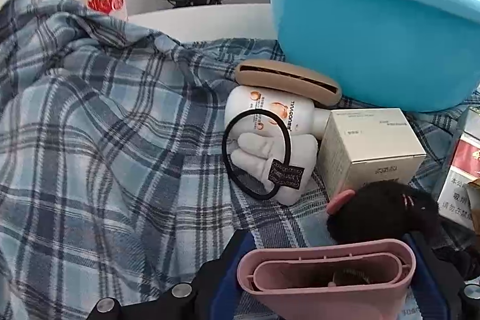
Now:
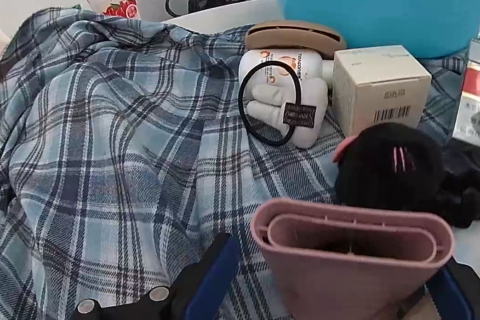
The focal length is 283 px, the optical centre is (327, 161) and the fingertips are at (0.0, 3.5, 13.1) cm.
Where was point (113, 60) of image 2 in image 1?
[91, 65]
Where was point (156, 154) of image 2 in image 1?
[133, 193]
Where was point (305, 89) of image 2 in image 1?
[295, 145]
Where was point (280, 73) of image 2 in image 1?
[269, 122]
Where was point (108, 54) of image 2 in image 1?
[87, 57]
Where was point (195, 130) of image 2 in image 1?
[173, 166]
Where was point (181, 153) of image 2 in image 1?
[159, 192]
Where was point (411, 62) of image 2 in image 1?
[407, 133]
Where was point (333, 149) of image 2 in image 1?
[315, 209]
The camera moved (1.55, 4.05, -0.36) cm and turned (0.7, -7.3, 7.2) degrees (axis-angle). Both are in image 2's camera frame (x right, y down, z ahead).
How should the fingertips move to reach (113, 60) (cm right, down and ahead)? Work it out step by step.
In image 1: (91, 65)
Lens distortion: too large to triangulate
Estimated depth ≈ 19.7 cm
Right of the camera ≈ -20.2 cm
Down from the camera ≈ -9.6 cm
Offset = (right, down, depth) - fingertips = (-20.2, -9.6, 19.7) - (0.0, 3.5, 13.1) = (-20.2, -13.1, 6.6) cm
Would closing now pinch that exact spot? no
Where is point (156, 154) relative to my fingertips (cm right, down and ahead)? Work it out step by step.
In image 1: (133, 193)
Lens distortion: too large to triangulate
Estimated depth ≈ 16.3 cm
Right of the camera ≈ -11.4 cm
Down from the camera ≈ -0.5 cm
Offset = (right, down, depth) - fingertips = (-11.4, -0.5, 16.3) - (0.0, 3.5, 13.1) = (-11.4, -4.0, 3.2) cm
Would closing now pinch that exact spot? no
